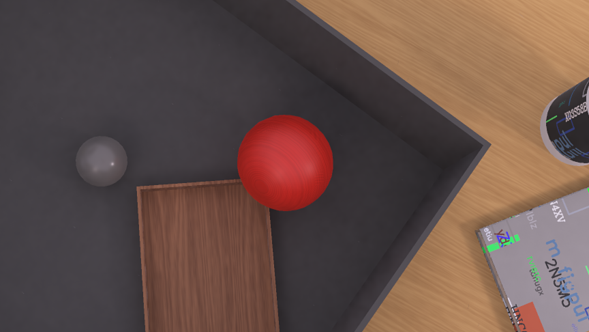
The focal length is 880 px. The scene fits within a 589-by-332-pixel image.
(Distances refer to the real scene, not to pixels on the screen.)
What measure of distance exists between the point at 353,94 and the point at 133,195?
0.212 meters

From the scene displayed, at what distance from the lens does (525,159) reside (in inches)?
31.80

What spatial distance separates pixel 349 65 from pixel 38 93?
275 mm

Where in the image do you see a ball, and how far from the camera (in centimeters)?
(101, 161), 72.3 centimeters

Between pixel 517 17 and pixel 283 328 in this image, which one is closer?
pixel 283 328

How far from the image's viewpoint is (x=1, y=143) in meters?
0.759

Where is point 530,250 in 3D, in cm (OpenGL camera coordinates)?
(21.0, -7.5, -77.8)

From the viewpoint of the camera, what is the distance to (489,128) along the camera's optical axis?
0.809 m

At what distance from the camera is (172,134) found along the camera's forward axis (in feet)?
2.544

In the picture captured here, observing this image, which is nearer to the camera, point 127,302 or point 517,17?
point 127,302

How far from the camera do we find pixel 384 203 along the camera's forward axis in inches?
30.88

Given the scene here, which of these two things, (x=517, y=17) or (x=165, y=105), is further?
(x=517, y=17)

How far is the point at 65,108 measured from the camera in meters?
0.769

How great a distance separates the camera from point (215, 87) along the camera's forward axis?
786 millimetres

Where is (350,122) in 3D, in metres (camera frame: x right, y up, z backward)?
(0.051, 0.039, -0.794)

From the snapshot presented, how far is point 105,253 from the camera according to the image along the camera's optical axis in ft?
2.467

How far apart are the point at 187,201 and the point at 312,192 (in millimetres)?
124

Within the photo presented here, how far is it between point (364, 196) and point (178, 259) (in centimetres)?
17.3
